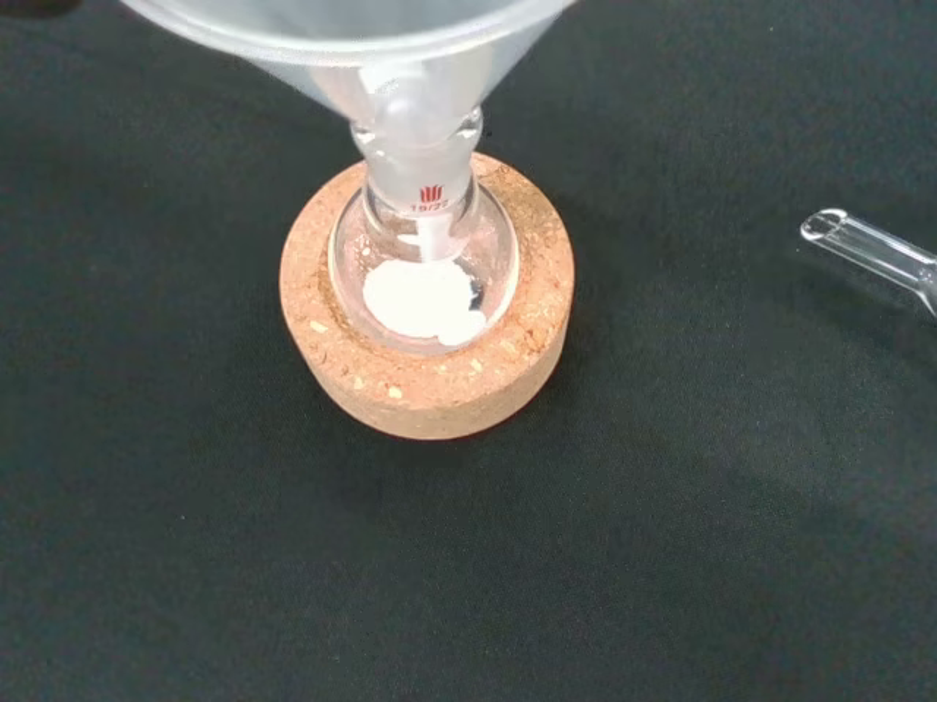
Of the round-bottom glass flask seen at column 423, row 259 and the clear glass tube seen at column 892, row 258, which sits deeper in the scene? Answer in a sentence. The farther one is the clear glass tube.
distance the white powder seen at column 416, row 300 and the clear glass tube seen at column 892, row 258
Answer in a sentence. I get 137mm.
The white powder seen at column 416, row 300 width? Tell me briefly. 27mm or so.
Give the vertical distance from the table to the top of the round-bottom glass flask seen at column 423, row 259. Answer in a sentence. Its top is 100mm up.
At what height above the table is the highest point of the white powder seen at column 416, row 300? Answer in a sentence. It reaches 44mm.
